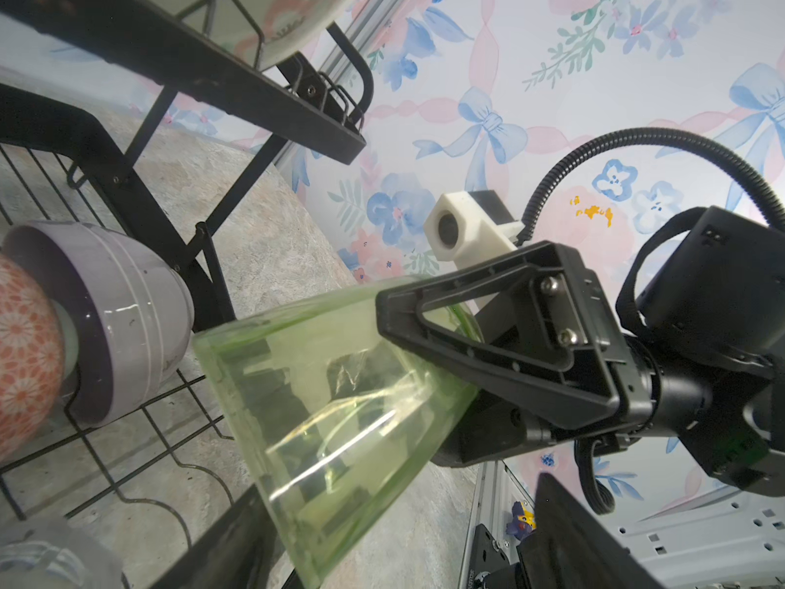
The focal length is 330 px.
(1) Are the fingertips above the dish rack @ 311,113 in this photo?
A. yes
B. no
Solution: B
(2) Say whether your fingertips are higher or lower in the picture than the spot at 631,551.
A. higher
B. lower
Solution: A
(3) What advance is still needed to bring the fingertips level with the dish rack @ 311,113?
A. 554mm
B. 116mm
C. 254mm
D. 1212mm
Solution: B
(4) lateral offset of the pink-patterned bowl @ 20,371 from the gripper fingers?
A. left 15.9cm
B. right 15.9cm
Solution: A
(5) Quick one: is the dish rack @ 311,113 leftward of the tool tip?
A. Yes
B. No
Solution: A
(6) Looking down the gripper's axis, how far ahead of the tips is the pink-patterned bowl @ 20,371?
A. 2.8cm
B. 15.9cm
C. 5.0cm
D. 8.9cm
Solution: C
